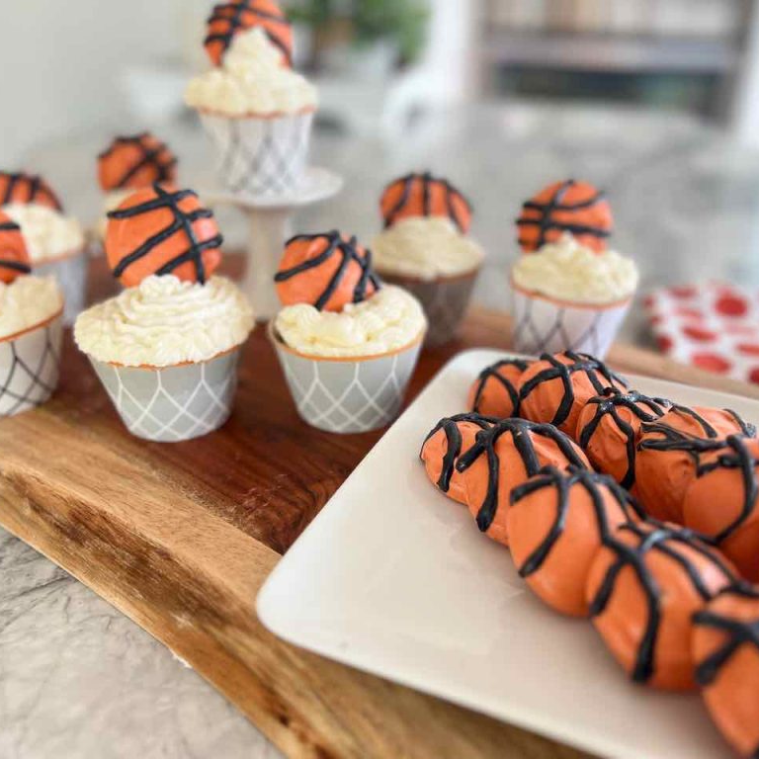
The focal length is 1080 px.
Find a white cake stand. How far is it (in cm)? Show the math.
Pixel: (272, 232)
Edge pixels: (246, 293), (312, 167)
Size in pixels = √((312 − 246)² + (293 − 167)²) = 142 px
Real size ≈ 7.5 cm
Depth = focal length × real size / size in pixels = 1080 × 7.5 / 142 = 57.0 cm
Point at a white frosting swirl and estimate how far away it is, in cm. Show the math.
Pixel: (165, 323)
Edge pixels: (74, 335), (252, 310)
Size in pixels = √((252 − 74)² + (335 − 310)²) = 180 px
Real size ≈ 7.4 cm
Depth = focal length × real size / size in pixels = 1080 × 7.4 / 180 = 44.4 cm
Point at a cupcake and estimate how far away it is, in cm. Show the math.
Pixel: (167, 318)
Edge pixels: (159, 184), (173, 439)
Size in pixels = √((173 − 159)² + (439 − 184)²) = 255 px
Real size ≈ 10.5 cm
Depth = focal length × real size / size in pixels = 1080 × 10.5 / 255 = 44.5 cm
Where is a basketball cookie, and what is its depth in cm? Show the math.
Pixel: (653, 599)
Edge pixels: (647, 684), (660, 524)
Size in pixels = √((660 − 647)² + (684 − 524)²) = 161 px
Real size ≈ 4.9 cm
Depth = focal length × real size / size in pixels = 1080 × 4.9 / 161 = 32.9 cm
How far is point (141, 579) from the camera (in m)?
0.405
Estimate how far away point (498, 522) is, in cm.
37.6
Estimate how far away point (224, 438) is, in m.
0.473
